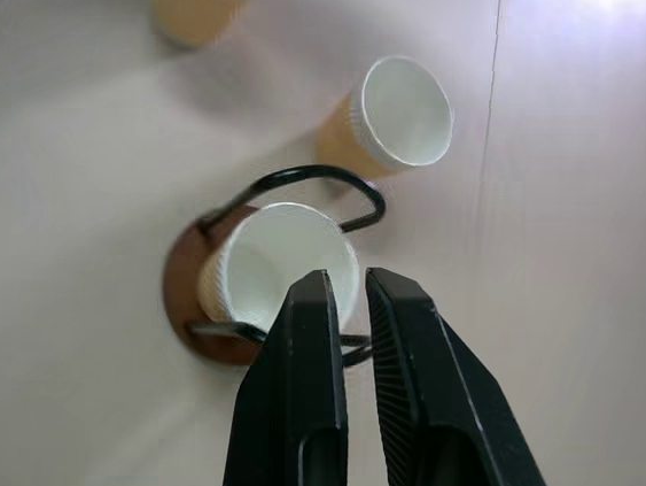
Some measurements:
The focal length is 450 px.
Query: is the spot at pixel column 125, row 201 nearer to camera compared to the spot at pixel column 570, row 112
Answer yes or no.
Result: yes
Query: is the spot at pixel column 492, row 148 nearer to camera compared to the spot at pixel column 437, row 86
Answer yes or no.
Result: no
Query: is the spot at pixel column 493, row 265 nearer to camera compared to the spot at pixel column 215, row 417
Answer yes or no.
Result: no
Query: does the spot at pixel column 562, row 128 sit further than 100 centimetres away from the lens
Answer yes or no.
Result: no
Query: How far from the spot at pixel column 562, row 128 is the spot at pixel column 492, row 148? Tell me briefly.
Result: About 13.5 centimetres apart.
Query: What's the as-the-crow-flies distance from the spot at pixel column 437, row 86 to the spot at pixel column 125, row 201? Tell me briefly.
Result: Around 22.0 centimetres.
